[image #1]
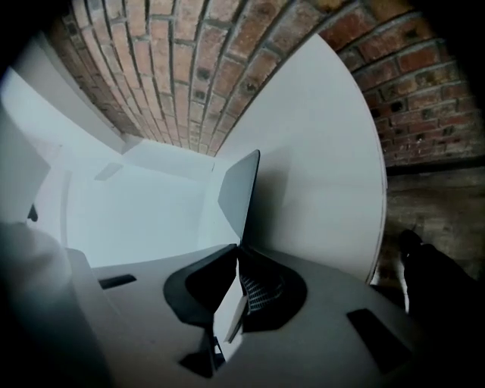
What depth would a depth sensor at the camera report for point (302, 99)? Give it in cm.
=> 10.6
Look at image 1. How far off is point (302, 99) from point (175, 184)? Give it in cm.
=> 81.3
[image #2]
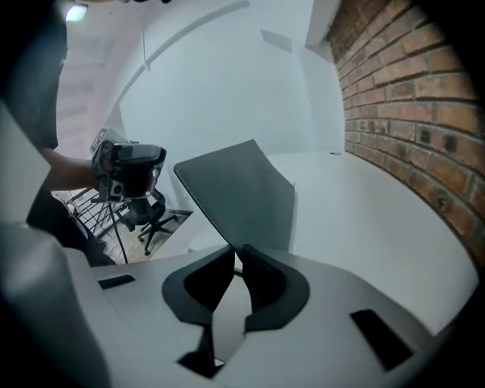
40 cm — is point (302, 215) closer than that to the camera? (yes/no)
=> yes
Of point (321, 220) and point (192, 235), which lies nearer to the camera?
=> point (321, 220)
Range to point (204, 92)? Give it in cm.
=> 71.4
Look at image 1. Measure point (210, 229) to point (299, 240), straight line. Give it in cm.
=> 35.2
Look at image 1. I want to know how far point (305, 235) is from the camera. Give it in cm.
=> 7.6
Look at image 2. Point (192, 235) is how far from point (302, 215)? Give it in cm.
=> 19.8
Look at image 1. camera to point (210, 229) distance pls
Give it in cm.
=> 38.2
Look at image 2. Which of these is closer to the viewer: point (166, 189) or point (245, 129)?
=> point (245, 129)
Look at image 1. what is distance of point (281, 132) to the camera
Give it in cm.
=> 13.3
